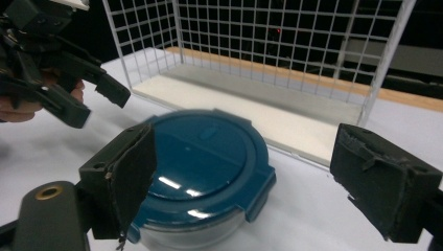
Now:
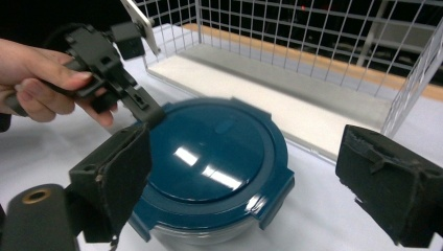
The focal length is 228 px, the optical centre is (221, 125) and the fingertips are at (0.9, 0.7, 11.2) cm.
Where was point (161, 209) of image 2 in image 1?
[150, 208]
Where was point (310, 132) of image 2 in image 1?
[290, 137]
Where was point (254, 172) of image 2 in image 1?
[238, 170]
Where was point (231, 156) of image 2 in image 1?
[215, 158]
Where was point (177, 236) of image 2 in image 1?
[165, 236]
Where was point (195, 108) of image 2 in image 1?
[180, 119]
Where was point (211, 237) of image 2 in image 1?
[201, 234]
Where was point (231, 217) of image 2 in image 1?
[219, 210]
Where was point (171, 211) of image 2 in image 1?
[161, 209]
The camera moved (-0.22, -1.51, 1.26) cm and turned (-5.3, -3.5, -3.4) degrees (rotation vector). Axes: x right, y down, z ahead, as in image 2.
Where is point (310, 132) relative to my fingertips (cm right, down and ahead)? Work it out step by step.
Same point in image 1: (290, 137)
Lens distortion: small, but the point shifts too little to triangulate reliably
Depth by eye ≈ 29.1 cm
Right of the camera = (x - centre x) · depth / focal length = (310 - 221) · 29.1 / 228 = 11.4 cm
Down from the camera = (y - centre y) · depth / focal length = (132 - 125) · 29.1 / 228 = 0.9 cm
From the fingertips = (right, down, depth) - fingertips = (11.4, 0.9, 29.1) - (0.9, 0.7, 11.2) = (10.5, 0.2, 17.9) cm
Would closing now pinch that exact spot? no
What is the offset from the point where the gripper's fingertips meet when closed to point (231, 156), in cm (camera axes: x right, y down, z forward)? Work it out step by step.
Same point in image 1: (215, 158)
Lens distortion: small
Corrected for the turn = (215, 158) rotated by (5.3, 3.5, 3.4) degrees = (228, 137)
Parallax in y = 137 - 156 = -19 px
Pixels from centre = 137 - 125 = 12 px
Depth = (focal length · move down - pixels from centre · move ahead) / parallax = (228 · (-1.51) - 12 · 1.26) / (-19) = (-344.28 - 15.12) / (-19) = -359.4 / (-19) = 18.9 cm
Right of the camera = (x - centre x) · depth / focal length = (231 - 221) · 18.9 / 228 = 0.8 cm
Down from the camera = (y - centre y) · depth / focal length = (156 - 125) · 18.9 / 228 = 2.6 cm
From the fingertips = (right, down, depth) - fingertips = (0.8, 2.6, 18.9) - (0.9, 0.7, 11.2) = (-0.1, 1.9, 7.7) cm
Would closing now pinch that exact spot? no
